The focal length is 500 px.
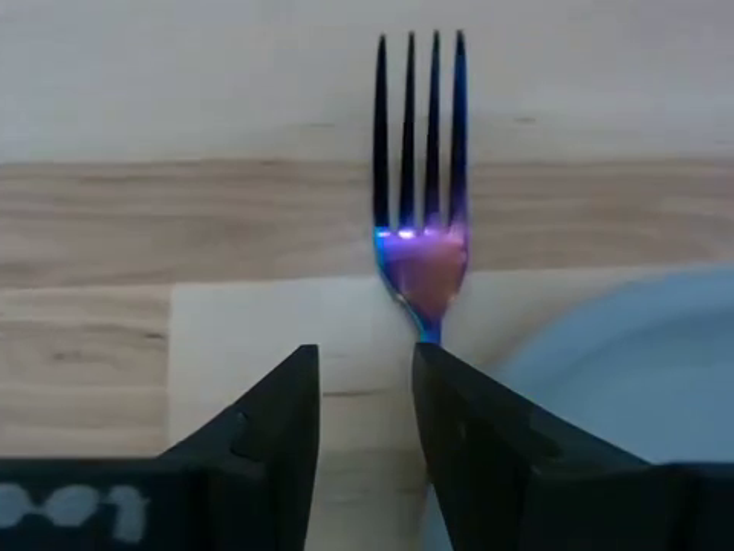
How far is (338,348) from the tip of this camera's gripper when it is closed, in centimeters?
2.4

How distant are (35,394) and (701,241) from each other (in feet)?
0.609

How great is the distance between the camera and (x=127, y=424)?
0.417 ft

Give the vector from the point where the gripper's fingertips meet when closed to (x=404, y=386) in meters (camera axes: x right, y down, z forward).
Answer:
(0.009, 0.009, 0.020)

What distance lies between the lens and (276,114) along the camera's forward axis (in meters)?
0.143

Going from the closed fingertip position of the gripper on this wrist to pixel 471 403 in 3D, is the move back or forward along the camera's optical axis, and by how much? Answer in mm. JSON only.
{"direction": "back", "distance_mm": 33}

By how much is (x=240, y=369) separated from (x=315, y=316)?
0.025m

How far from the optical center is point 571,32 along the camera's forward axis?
0.149m

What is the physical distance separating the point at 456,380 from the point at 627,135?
101 mm

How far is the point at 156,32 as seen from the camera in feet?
0.478

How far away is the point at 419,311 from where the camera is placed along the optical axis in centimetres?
13.1

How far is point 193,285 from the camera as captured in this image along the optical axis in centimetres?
13.4

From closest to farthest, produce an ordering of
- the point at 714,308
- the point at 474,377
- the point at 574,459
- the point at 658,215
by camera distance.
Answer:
the point at 574,459
the point at 474,377
the point at 714,308
the point at 658,215

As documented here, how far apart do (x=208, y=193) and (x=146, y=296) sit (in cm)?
3.4

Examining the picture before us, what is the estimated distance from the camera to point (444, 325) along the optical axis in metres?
0.133

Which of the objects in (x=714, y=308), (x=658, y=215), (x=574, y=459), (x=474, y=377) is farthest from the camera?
(x=658, y=215)

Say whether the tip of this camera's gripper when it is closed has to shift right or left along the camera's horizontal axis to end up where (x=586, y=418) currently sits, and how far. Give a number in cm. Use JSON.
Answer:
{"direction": "right", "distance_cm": 5.4}

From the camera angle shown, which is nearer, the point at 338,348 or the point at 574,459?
the point at 574,459

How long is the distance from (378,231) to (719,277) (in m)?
0.080

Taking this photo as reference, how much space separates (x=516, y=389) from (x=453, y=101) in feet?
0.256

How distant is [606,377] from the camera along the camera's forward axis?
12.9 cm

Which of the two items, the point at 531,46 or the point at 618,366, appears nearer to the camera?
the point at 618,366

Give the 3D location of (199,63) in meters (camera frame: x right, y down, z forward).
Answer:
(-0.050, -0.063, 0.144)

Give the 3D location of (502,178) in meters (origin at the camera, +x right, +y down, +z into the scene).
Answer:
(0.037, -0.027, 0.142)

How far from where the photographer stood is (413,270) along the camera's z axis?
0.133 meters

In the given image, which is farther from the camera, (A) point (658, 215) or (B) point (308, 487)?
(A) point (658, 215)

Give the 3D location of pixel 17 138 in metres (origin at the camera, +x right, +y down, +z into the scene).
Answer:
(-0.104, -0.041, 0.139)
